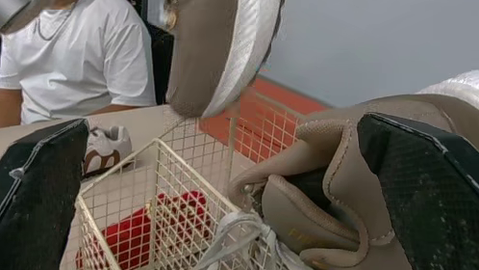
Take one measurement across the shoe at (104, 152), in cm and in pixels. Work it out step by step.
Real span ≈ 6.8 cm
Opposite edges: (96, 127), (110, 168)
Span in the image = √((110 - 96)² + (168 - 127)²) = 43 px
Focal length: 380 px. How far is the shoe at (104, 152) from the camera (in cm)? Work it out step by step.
Distance = focal length × real span / span in the image = 380 × 6.8 / 43 = 60.1 cm
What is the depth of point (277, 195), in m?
0.197
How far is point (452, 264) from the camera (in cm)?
6.8
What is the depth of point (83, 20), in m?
0.909
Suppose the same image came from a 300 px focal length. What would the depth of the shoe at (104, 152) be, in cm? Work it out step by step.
Distance = focal length × real span / span in the image = 300 × 6.8 / 43 = 47.4 cm
